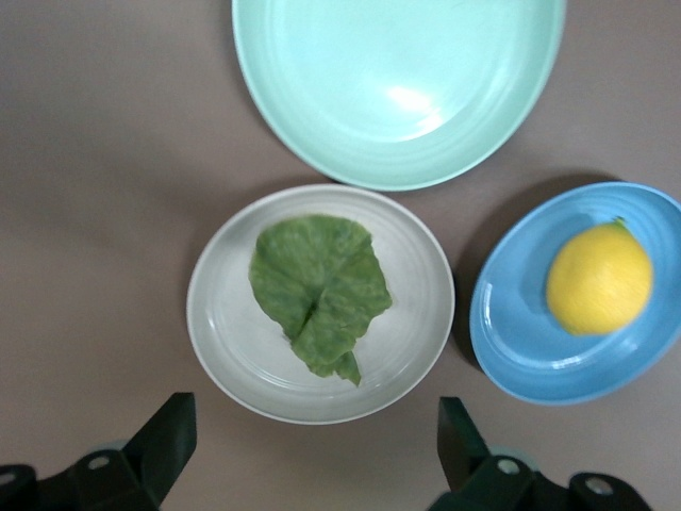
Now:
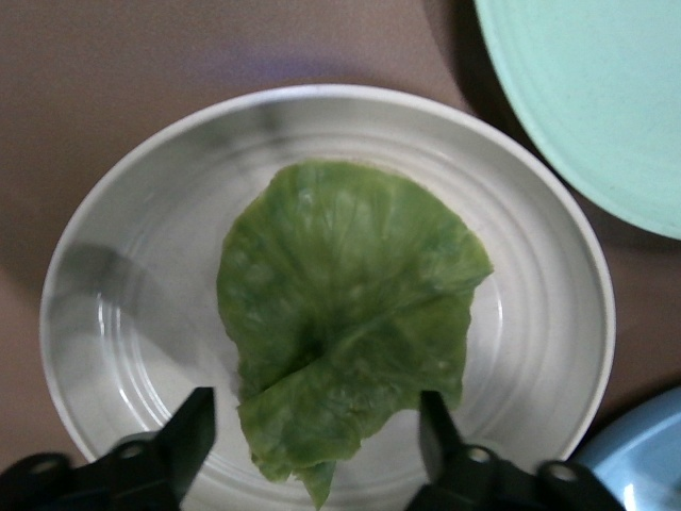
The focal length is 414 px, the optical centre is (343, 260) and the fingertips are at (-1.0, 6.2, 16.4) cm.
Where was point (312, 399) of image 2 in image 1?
[319, 327]
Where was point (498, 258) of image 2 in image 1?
[373, 225]
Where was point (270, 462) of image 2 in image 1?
[317, 366]
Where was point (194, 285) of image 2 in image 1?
[246, 304]
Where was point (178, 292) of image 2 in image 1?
[241, 309]
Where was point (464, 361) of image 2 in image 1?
[384, 279]
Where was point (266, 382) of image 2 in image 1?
[298, 331]
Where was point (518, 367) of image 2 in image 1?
[415, 269]
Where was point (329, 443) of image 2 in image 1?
[338, 345]
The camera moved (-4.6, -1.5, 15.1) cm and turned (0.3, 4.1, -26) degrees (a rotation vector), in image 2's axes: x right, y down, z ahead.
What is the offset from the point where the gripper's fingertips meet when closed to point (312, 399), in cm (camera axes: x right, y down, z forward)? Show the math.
In image 1: (319, 327)
Lens distortion: small
With the camera's turn undone = (319, 327) rotated by (-0.3, -4.1, 26) degrees = (262, 306)
Parallax in y = 306 - 399 = -93 px
Pixels from centre = 306 - 260 = 46 px
Depth = (focal length * move down - pixels from centre * move ahead) / parallax = (414 * (-1.5) - 46 * 15.1) / (-93) = (-621 - 694.6) / (-93) = -1315.6 / (-93) = 14.1 cm
Right of the camera = (x - centre x) * depth / focal length = (312 - 343) * 14.1 / 414 = -1.1 cm
Down from the camera = (y - centre y) * depth / focal length = (399 - 260) * 14.1 / 414 = 4.7 cm
From the fingertips = (right, down, depth) - fingertips = (-1.1, 4.7, 14.1) - (-1.0, 6.2, 16.4) = (-0.1, -1.5, -2.3) cm
Between the fingers? maybe
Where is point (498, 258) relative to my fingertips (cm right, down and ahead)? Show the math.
In image 1: (373, 225)
Lens distortion: small
With the camera's turn undone = (373, 225) rotated by (-0.3, -4.1, 26) degrees = (356, 237)
Parallax in x = 356 - 498 = -142 px
Pixels from centre = 356 - 343 = 13 px
Depth = (focal length * move right - pixels from centre * move ahead) / parallax = (414 * (-4.6) - 13 * 15.1) / (-142) = (-1904.4 - 196.3) / (-142) = -2100.7 / (-142) = 14.8 cm
Right of the camera = (x - centre x) * depth / focal length = (498 - 343) * 14.8 / 414 = 5.5 cm
Down from the camera = (y - centre y) * depth / focal length = (258 - 260) * 14.8 / 414 = -0.1 cm
From the fingertips = (right, down, depth) - fingertips = (5.5, -0.1, 14.8) - (-1.0, 6.2, 16.4) = (6.5, -6.3, -1.6) cm
Between the fingers? no
